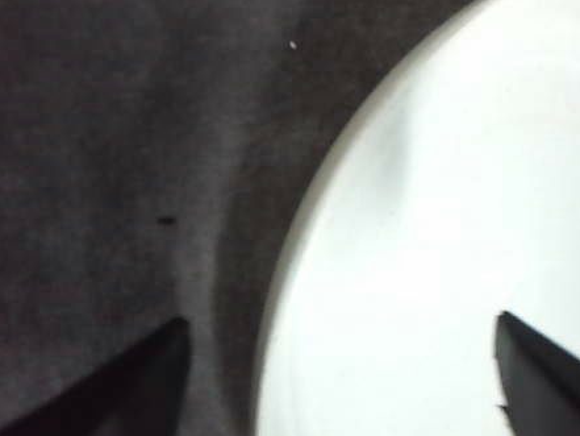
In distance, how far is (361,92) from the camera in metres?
0.144

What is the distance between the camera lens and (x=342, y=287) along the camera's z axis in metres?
0.150

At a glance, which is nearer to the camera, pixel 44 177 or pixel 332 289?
pixel 44 177

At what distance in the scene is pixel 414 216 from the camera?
0.156m

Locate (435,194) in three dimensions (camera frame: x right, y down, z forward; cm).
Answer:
(3.9, -0.6, 15.7)

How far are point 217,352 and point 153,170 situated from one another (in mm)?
47

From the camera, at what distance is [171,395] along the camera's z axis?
11.4 centimetres

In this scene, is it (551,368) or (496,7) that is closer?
(551,368)

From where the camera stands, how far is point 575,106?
0.172m

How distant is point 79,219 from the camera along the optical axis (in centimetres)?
12.4

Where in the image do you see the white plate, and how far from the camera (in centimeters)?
(518,227), 17.7 centimeters

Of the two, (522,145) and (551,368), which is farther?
(522,145)

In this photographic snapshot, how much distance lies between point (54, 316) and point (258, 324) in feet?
0.148

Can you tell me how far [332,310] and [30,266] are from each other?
0.068 meters

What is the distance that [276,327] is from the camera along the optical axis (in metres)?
0.121

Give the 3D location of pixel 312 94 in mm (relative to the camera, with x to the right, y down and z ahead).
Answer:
(5, -29, 138)

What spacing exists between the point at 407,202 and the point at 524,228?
49 millimetres

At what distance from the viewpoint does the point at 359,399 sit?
0.532ft
